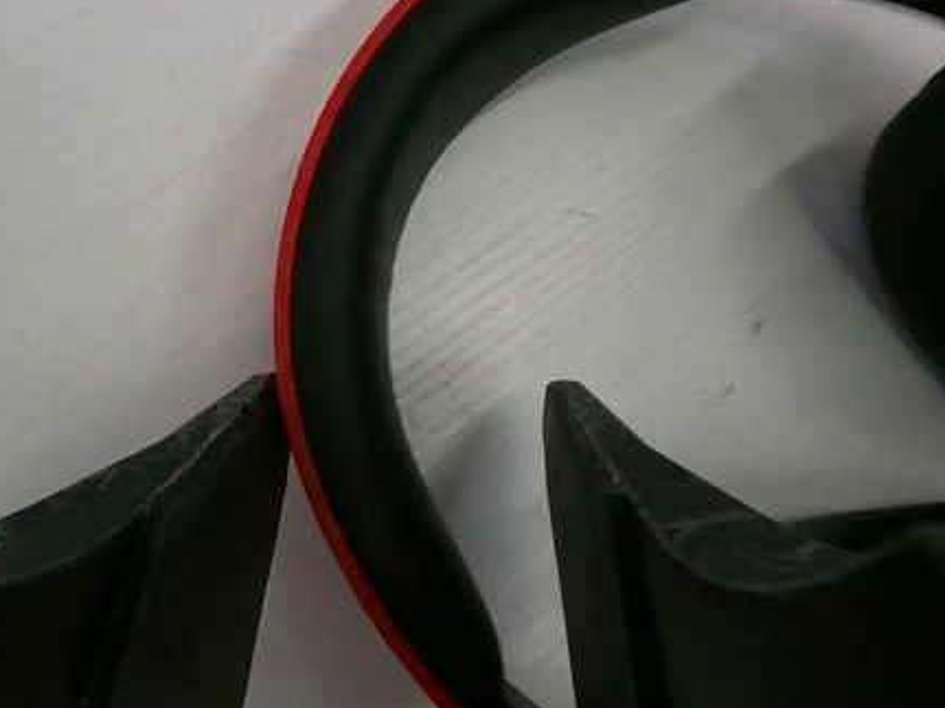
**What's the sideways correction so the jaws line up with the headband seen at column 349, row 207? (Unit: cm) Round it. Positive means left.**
1

